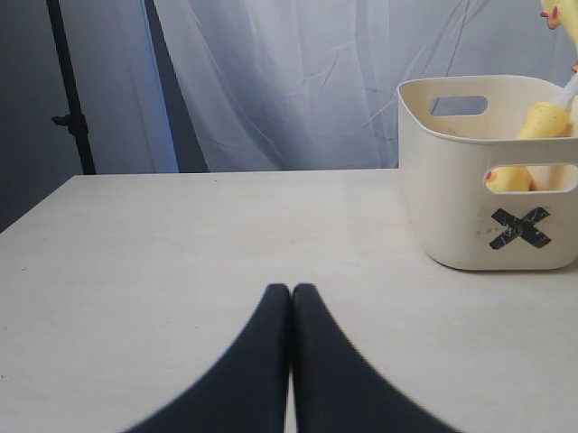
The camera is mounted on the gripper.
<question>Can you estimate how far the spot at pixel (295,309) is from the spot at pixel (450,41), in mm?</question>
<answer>roughly 752 millimetres</answer>
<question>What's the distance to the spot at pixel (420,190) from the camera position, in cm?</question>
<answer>46 centimetres, roughly.</answer>
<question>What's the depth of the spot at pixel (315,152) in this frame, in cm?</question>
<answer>It's roughly 91 centimetres from the lens.</answer>
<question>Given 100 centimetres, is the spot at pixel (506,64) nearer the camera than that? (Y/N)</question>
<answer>Y</answer>
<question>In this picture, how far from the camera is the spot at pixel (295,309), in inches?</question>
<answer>About 4 inches.</answer>
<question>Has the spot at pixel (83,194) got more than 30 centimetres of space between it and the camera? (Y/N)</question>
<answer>Y</answer>
